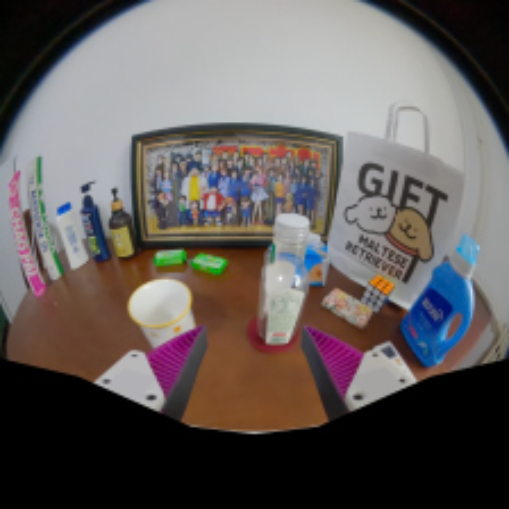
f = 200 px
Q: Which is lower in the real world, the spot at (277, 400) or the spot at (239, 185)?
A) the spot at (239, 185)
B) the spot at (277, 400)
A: B)
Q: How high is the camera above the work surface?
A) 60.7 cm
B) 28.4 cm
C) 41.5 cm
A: B)
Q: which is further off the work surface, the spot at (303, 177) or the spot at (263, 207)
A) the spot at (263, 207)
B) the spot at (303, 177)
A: B)
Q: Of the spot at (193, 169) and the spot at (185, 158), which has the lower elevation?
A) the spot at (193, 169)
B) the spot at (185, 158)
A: A)
